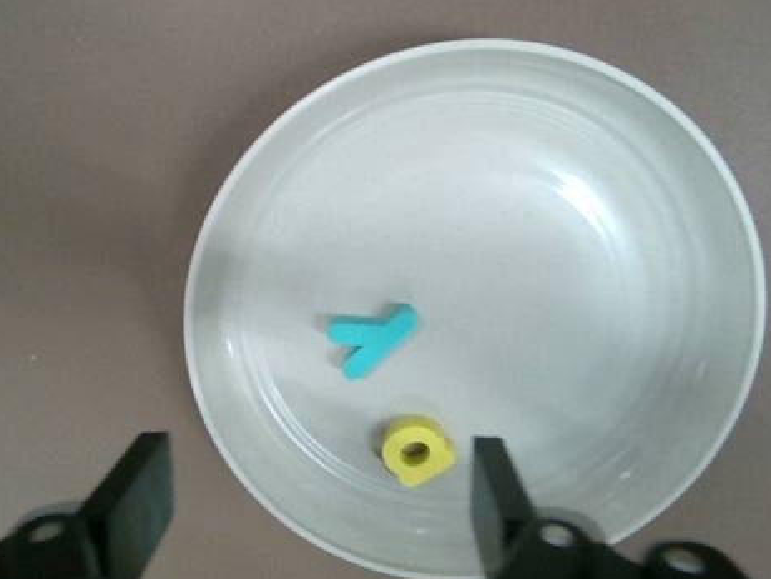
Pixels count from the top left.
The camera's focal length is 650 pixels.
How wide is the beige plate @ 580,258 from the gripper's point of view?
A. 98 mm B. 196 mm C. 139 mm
B

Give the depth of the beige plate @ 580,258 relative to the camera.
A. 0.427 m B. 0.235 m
B

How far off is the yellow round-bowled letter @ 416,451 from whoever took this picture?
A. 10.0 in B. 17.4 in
A

